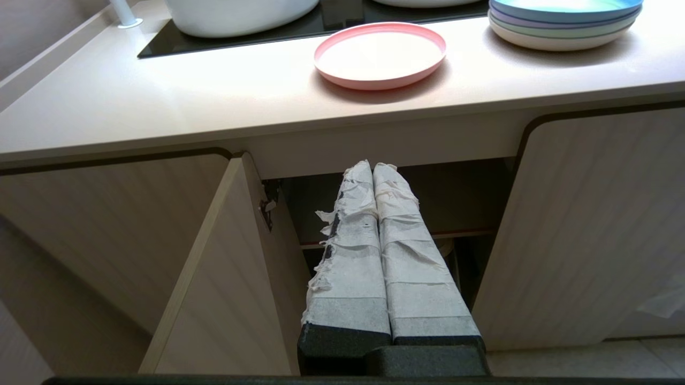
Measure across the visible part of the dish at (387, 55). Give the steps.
Physical size ~ 19.9 cm
Endpoints: (313, 61), (446, 51)
Apparent size = sqrt((446 - 313)**2 + (61 - 51)**2) = 133 px
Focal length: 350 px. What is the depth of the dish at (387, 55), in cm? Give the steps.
Depth = focal length * physical size / apparent size = 350 * 19.9 / 133 = 52.4 cm
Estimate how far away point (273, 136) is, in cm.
46.5
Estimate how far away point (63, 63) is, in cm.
71.1
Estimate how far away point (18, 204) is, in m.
0.551
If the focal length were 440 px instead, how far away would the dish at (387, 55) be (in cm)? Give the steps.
Depth = focal length * physical size / apparent size = 440 * 19.9 / 133 = 65.8 cm
